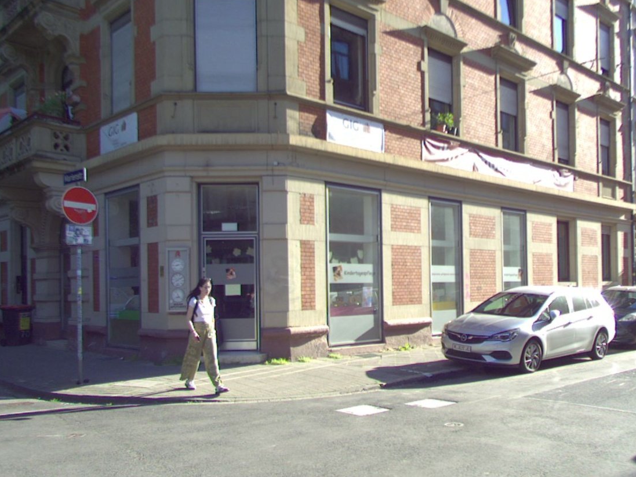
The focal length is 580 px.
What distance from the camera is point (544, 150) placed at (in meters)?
17.5

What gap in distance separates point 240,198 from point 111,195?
2816 millimetres

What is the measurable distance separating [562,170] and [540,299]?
8.97 meters

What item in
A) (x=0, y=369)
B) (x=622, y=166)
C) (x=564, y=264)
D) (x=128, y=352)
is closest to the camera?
(x=0, y=369)

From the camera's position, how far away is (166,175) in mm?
11446

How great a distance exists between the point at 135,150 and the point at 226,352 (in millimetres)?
4328

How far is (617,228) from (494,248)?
26.0ft

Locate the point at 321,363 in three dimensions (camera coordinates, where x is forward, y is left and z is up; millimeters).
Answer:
(10454, -71, -2214)

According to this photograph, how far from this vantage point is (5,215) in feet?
58.8

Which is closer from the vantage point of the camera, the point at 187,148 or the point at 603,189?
the point at 187,148

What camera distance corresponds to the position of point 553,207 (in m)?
17.6

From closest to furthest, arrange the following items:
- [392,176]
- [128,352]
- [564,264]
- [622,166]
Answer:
[128,352] → [392,176] → [564,264] → [622,166]

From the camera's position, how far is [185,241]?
1136 centimetres

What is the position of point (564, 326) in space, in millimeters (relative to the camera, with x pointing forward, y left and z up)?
(10637, -4729, -1636)

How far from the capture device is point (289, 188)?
11402mm

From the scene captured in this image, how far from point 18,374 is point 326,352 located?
5512 mm

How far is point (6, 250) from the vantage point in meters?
18.0

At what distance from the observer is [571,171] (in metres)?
18.5

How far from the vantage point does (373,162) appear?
12.9m

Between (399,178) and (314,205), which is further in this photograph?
(399,178)

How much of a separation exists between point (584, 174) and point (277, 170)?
1240cm

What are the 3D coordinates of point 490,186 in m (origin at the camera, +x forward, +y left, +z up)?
(15.54, -4.71, 1.37)

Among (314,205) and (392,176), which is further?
(392,176)
